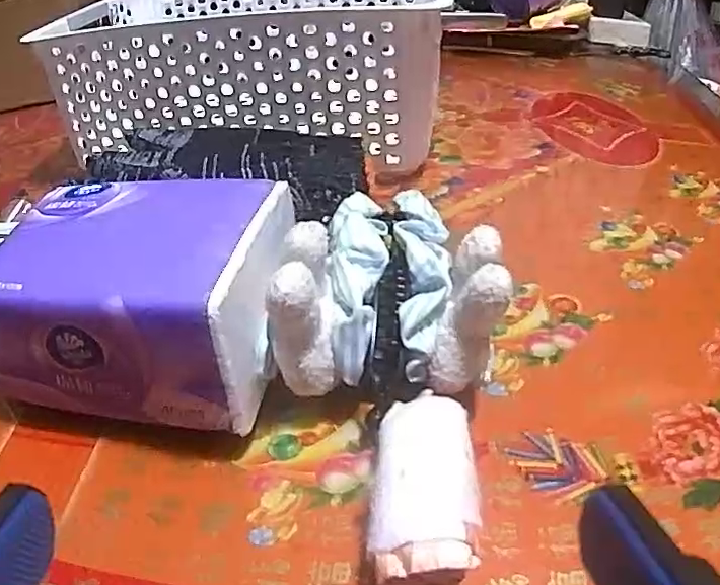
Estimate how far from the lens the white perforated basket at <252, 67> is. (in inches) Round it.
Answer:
14 in
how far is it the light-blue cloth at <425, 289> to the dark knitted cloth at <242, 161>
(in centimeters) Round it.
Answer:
16 cm
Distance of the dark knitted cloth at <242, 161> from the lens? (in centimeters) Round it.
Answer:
35 cm
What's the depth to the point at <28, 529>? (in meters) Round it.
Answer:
0.09 m
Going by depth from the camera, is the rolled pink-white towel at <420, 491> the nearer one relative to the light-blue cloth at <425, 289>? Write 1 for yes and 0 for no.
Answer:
1
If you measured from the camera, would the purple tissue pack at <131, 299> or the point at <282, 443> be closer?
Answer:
The purple tissue pack at <131, 299>
